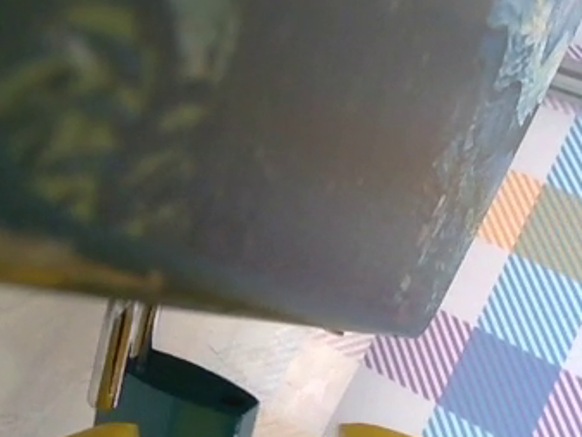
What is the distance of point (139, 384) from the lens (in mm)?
102

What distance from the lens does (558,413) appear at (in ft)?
2.197

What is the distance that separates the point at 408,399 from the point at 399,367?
0.109ft

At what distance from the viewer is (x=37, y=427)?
0.171 m

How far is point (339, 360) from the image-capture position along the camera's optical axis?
533 mm

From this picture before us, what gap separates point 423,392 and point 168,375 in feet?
2.056

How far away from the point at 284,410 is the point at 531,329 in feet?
1.196

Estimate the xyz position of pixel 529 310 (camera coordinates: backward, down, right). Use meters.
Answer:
(-0.709, 0.092, 0.239)

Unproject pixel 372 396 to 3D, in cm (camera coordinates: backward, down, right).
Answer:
(-70.1, 18.0, 8.1)

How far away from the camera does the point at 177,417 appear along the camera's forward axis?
100mm

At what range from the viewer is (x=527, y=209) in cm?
74.8

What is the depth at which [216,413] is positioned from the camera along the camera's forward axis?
3.93 inches

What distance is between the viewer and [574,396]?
673mm

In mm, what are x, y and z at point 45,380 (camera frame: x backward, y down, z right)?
(-166, 41, -61)

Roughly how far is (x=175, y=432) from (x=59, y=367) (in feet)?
0.260

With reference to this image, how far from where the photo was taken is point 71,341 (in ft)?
0.551

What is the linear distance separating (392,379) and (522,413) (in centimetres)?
12.5
